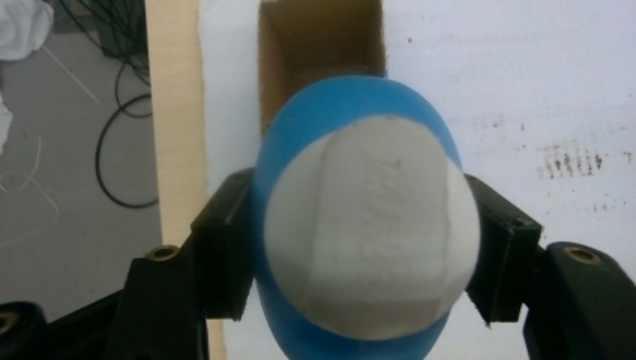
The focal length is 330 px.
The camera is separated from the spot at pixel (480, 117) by 39.6 cm.
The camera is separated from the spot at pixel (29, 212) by 118.5 cm.
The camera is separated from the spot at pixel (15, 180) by 119.2 cm.
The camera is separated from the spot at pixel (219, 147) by 43.6 cm.
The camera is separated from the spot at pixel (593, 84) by 38.3 cm.
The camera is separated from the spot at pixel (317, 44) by 34.1 cm.
